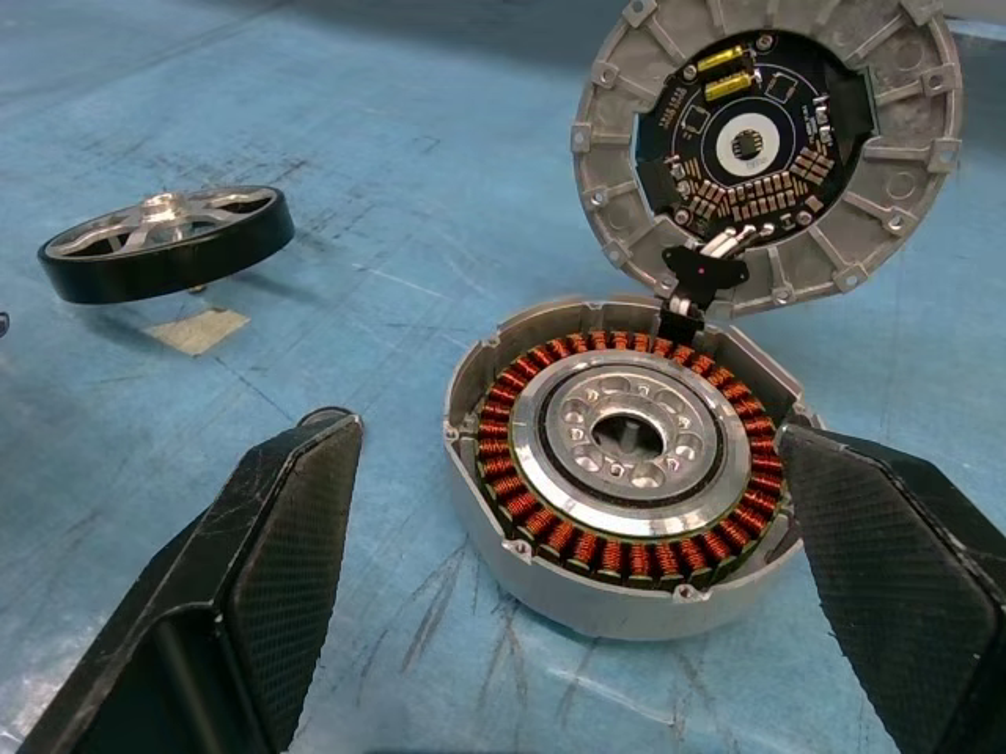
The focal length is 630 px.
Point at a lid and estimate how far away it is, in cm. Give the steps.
Pixel: (797, 121)
Opposite edges: (576, 158), (956, 158)
Apparent size = 956 - 576 = 380 px
Physical size ≈ 9.1 cm
Distance from the camera = focal length · physical size / apparent size = 630 · 9.1 / 380 = 15.1 cm
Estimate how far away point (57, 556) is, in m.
0.16
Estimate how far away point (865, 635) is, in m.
0.08
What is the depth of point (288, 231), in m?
0.23
